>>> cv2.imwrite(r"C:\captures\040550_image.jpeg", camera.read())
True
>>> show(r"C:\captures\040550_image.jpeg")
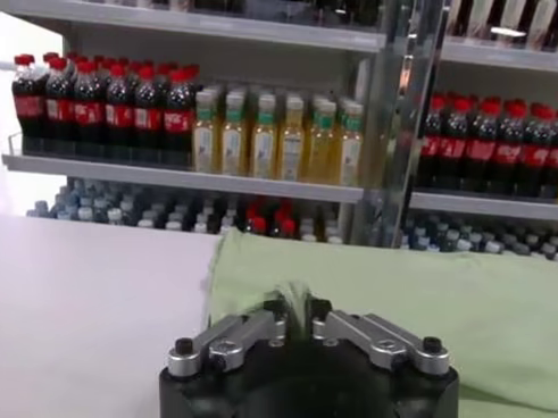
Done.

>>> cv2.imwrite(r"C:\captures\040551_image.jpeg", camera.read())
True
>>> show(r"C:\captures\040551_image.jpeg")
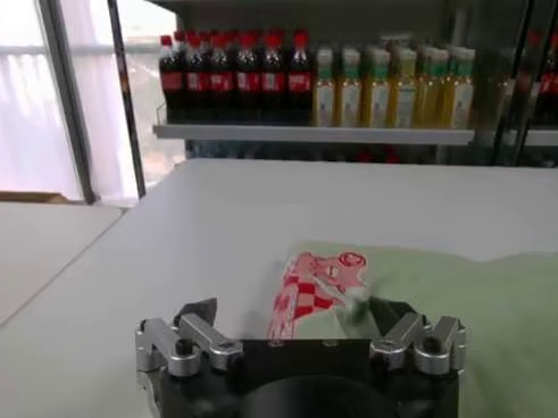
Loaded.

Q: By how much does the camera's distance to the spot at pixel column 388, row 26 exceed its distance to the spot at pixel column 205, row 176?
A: Around 740 mm, I think.
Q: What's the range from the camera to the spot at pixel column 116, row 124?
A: It's about 1792 mm away.
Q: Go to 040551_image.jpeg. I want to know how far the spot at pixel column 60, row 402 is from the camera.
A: The depth is 195 mm.
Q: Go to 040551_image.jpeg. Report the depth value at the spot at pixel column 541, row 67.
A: The depth is 837 mm.
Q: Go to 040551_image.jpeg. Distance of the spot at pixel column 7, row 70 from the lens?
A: About 1722 mm from the camera.
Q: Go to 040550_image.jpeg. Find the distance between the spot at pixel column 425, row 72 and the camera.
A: The depth is 761 mm.
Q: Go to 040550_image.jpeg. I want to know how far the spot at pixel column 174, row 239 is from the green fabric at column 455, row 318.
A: They're about 275 mm apart.
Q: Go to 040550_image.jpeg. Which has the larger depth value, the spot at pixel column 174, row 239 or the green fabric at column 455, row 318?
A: the spot at pixel column 174, row 239
